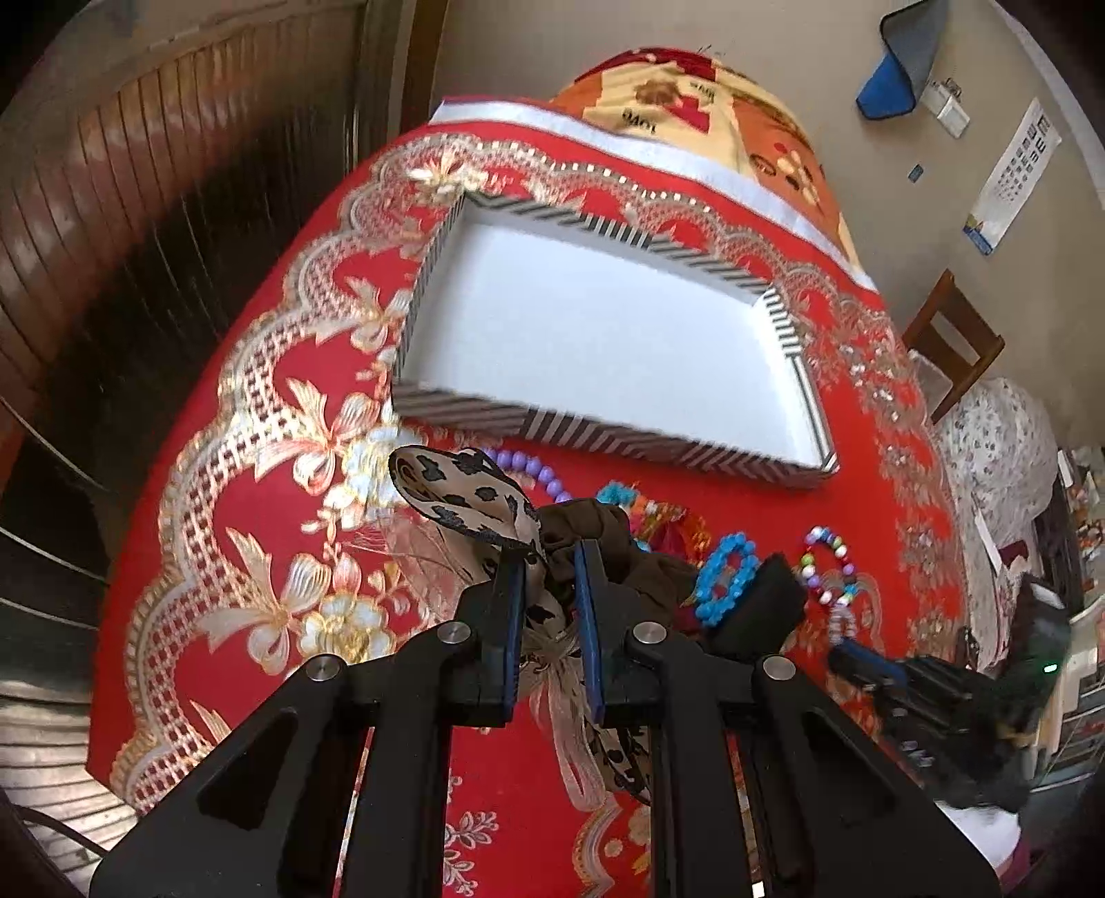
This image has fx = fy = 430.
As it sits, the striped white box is 4 centimeters tall.
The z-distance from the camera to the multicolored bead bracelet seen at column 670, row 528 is 23 centimeters.
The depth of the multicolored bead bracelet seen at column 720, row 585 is 25 centimeters.
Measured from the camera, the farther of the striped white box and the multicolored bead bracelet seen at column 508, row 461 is the striped white box.
